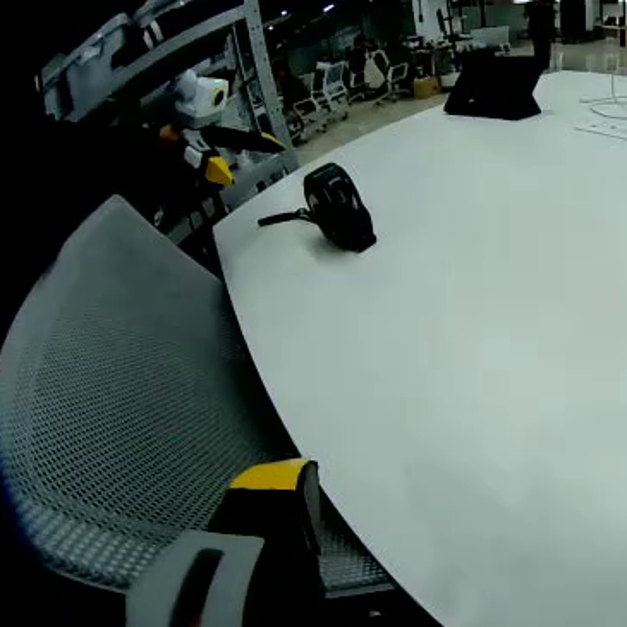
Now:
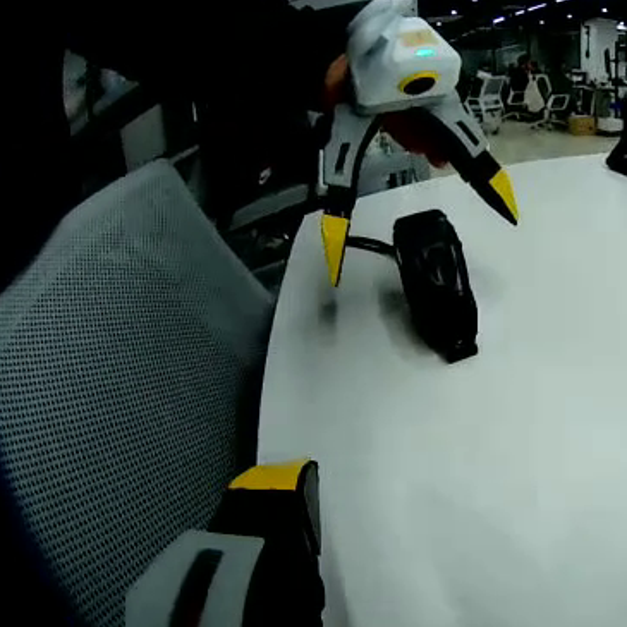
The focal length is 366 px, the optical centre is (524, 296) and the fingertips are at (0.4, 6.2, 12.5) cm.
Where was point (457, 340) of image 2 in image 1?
[361, 237]
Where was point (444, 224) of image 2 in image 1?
[336, 168]
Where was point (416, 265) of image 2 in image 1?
[325, 195]
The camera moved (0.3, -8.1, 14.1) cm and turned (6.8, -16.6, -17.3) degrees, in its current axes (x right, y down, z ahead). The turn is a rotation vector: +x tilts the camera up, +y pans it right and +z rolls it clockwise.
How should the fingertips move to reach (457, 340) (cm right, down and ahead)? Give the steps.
In image 1: (361, 237)
Lens distortion: too large to triangulate
Depth: about 25.7 cm
Right of the camera = (x - centre x) * depth / focal length = (457 - 524) * 25.7 / 366 = -4.7 cm
Down from the camera = (y - centre y) * depth / focal length = (340 - 296) * 25.7 / 366 = 3.1 cm
From the fingertips = (right, down, depth) - fingertips = (-4.7, 3.1, 25.7) - (0.4, 6.2, 12.5) = (-5.1, -3.1, 13.2) cm
If I closed now, would that point be between the fingertips? no
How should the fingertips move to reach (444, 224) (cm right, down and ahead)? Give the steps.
In image 1: (336, 168)
Lens distortion: too large to triangulate
Depth: about 25.4 cm
Right of the camera: about -5.8 cm
Down from the camera: about -5.2 cm
From the fingertips = (right, down, depth) - fingertips = (-5.8, -5.2, 25.4) - (0.4, 6.2, 12.5) = (-6.2, -11.4, 12.9) cm
If I closed now, would that point be between the fingertips? no
